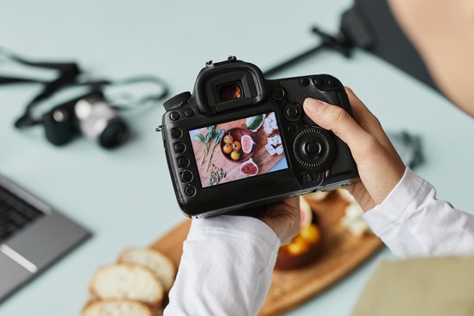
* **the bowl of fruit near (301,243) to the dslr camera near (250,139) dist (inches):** 10
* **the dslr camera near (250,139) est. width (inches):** 6
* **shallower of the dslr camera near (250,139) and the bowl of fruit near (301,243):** dslr camera
